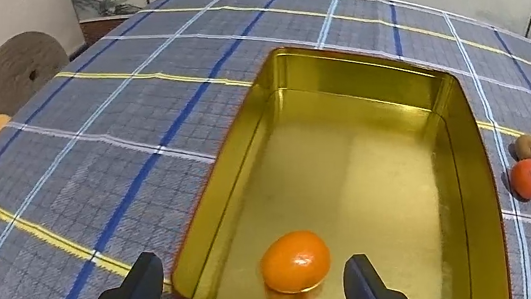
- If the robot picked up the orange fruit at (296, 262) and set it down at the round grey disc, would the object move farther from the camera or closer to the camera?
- farther
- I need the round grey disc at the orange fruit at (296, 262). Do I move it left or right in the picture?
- right
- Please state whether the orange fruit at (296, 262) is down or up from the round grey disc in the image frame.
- down
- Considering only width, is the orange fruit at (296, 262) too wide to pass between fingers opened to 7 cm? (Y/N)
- N
